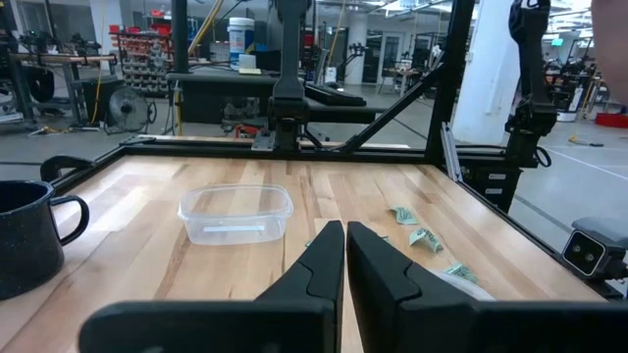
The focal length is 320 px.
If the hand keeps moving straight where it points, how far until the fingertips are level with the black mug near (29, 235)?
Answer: The black mug near (29, 235): 17.3 cm.
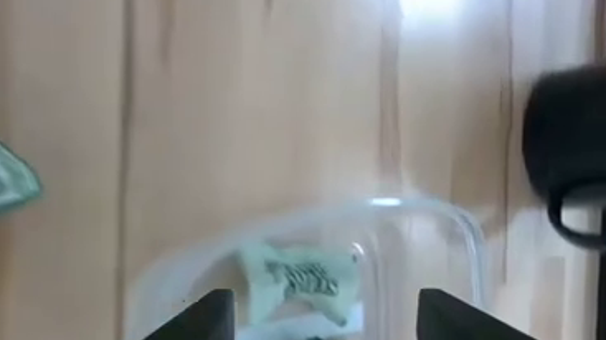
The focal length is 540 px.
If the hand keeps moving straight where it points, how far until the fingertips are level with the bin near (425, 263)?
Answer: The bin near (425, 263): 15.0 cm.
